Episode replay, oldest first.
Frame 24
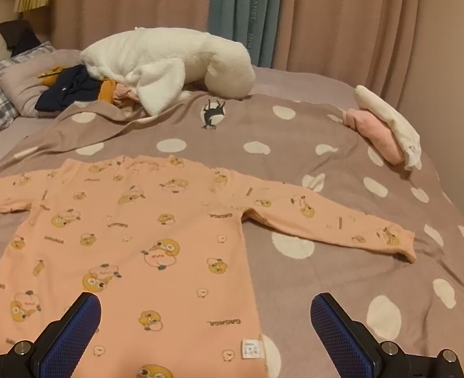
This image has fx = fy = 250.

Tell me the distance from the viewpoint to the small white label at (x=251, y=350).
20 centimeters
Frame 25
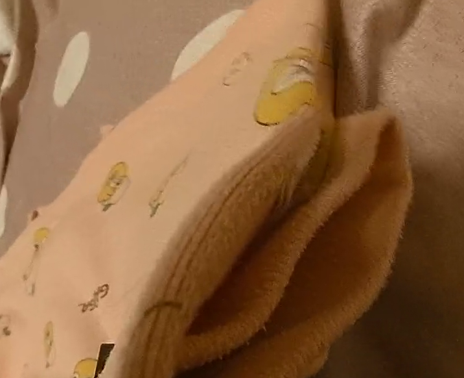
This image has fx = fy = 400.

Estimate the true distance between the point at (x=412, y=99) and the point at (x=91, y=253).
14 centimeters
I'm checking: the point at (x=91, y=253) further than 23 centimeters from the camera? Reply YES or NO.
NO
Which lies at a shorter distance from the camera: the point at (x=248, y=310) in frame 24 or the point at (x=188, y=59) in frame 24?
the point at (x=248, y=310) in frame 24
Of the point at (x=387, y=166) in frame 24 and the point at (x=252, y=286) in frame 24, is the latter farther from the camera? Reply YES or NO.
NO
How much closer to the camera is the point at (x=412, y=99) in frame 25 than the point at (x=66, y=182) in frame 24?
27 centimeters
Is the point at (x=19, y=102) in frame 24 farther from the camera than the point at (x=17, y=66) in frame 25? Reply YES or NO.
YES
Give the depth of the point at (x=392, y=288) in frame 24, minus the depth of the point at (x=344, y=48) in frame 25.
17 centimeters
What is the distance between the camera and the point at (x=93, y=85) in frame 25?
25 centimeters
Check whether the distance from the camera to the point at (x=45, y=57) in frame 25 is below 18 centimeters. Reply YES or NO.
NO
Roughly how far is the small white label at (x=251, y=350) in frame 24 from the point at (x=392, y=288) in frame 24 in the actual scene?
23 centimeters
